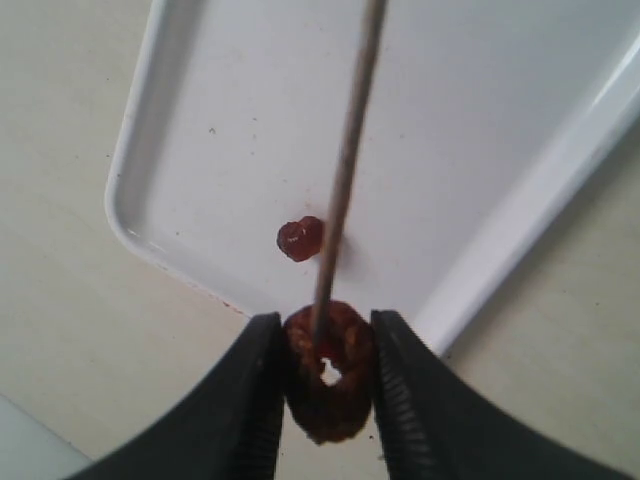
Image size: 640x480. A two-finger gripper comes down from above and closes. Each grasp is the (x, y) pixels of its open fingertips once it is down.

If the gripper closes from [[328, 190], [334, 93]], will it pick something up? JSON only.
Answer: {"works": false, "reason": "slips"}

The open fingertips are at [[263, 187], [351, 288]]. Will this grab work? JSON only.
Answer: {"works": true}

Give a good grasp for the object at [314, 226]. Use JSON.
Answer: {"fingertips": [[303, 270], [313, 189]]}

